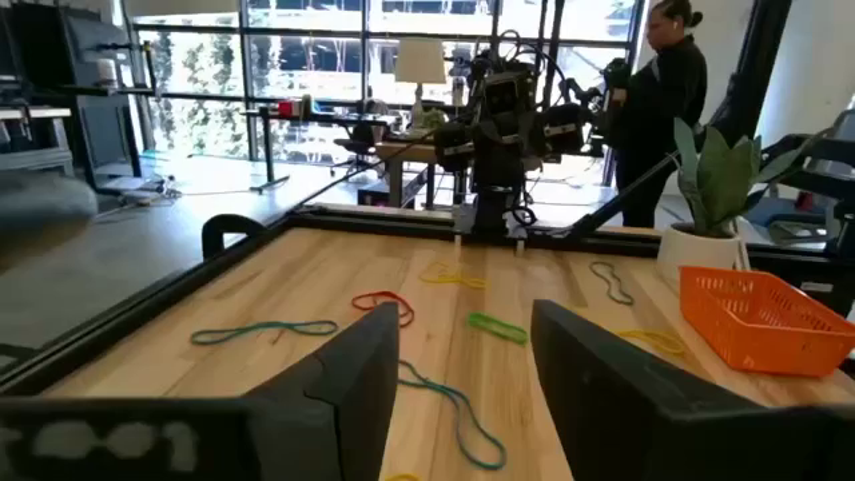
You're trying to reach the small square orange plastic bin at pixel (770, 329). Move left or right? Right.
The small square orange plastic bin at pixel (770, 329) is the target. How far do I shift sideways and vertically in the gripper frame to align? Move the gripper 0.303 meters right and 0.153 meters down.
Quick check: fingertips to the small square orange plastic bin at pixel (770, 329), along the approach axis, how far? Around 0.251 meters forward.
